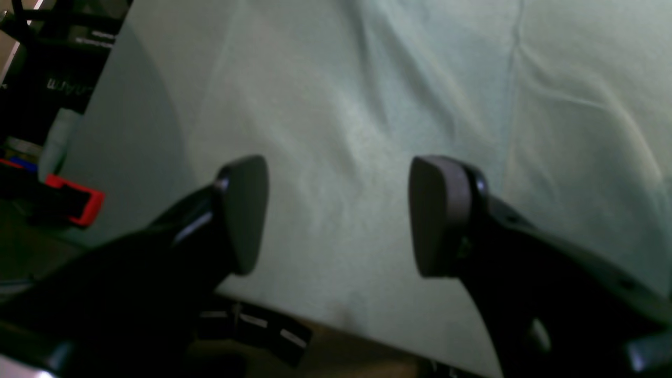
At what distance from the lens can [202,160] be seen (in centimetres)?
23.9

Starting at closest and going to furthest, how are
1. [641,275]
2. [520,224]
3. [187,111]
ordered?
[520,224], [641,275], [187,111]

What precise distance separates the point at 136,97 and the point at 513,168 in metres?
0.326

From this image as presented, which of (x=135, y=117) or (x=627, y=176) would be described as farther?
(x=135, y=117)

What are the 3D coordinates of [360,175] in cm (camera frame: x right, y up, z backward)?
(1.5, 1.3, -22.4)

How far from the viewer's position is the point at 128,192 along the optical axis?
240mm

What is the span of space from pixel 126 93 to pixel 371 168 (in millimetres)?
236

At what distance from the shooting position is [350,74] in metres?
0.240

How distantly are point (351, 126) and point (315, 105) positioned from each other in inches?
1.41

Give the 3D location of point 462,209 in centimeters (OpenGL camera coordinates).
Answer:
(3.2, -0.5, -7.6)

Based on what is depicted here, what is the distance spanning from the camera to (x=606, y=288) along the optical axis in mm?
51

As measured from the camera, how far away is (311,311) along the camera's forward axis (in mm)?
210

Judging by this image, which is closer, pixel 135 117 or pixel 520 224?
pixel 520 224

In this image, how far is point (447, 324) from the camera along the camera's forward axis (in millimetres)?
199

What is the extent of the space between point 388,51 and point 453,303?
20.5 centimetres

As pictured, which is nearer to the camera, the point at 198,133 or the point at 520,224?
the point at 520,224

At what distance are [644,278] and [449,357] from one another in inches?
5.68

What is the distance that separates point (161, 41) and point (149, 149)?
0.108 meters

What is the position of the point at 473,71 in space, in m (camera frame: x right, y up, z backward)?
(0.106, 0.097, -0.229)

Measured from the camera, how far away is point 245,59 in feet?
0.832

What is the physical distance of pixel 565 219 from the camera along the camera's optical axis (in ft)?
0.665

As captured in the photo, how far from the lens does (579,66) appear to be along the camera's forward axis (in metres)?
0.221

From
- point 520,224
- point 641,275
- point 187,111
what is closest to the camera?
point 520,224
